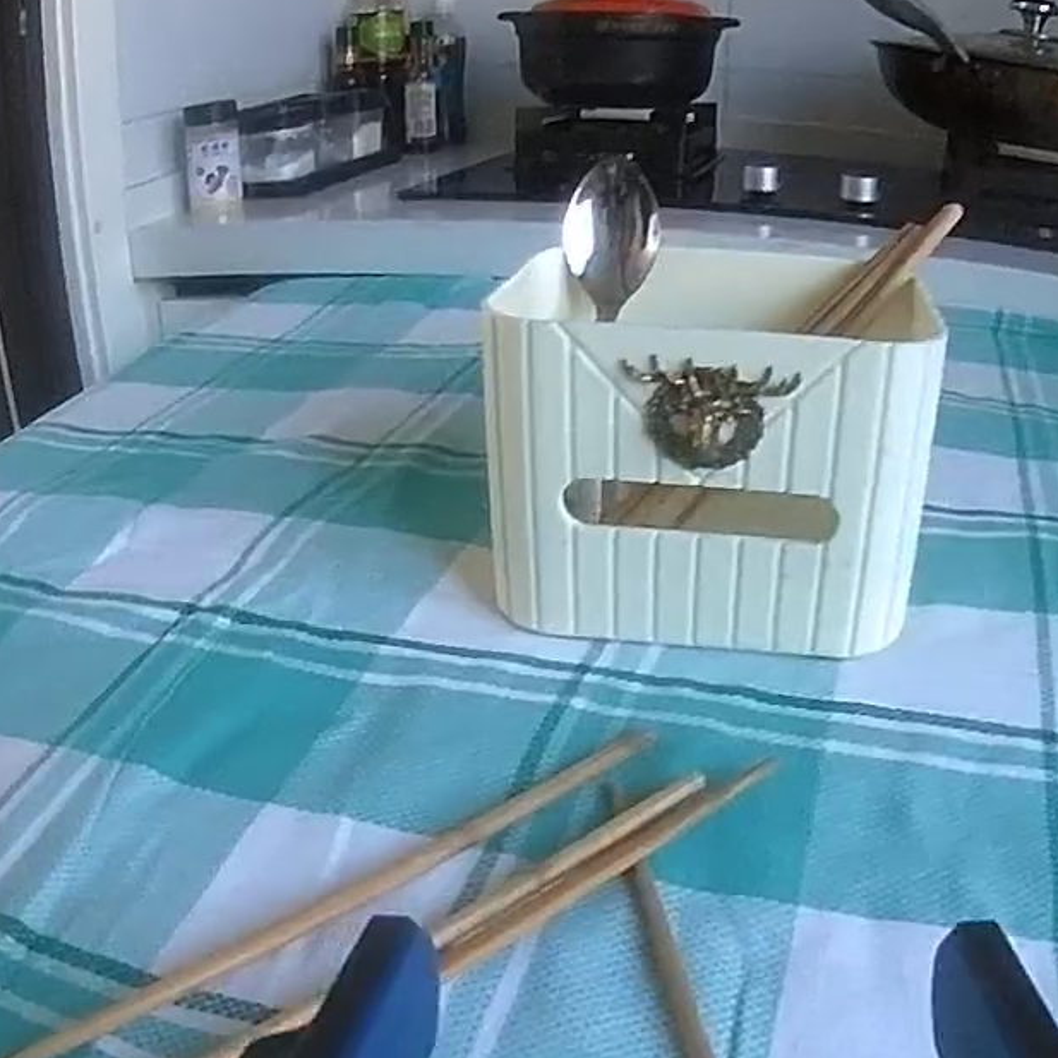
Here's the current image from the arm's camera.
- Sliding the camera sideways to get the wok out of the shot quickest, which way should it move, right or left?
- left
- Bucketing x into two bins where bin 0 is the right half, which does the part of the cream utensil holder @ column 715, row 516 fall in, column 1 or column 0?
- column 0
